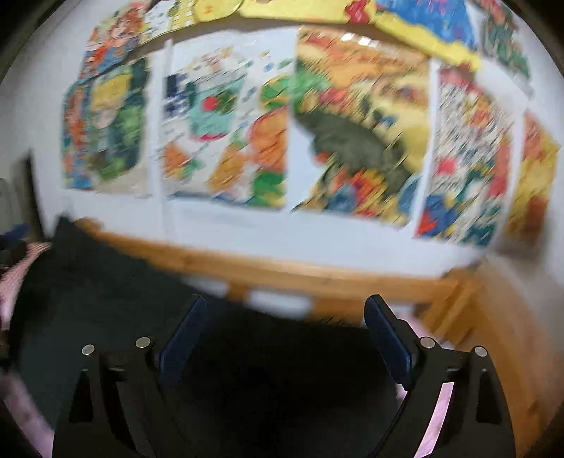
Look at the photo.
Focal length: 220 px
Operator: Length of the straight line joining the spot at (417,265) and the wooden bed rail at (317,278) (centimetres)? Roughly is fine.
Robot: Approximately 24 centimetres.
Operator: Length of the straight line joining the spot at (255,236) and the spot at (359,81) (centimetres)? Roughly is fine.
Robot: Approximately 36 centimetres.
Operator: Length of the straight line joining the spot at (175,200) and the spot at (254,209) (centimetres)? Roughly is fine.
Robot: Approximately 18 centimetres.
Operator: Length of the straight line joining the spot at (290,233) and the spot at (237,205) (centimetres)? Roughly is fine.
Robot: Approximately 12 centimetres.
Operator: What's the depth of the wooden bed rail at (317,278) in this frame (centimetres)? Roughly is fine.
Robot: Approximately 38 centimetres.
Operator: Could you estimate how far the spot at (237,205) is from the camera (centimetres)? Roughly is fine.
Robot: Approximately 41 centimetres.
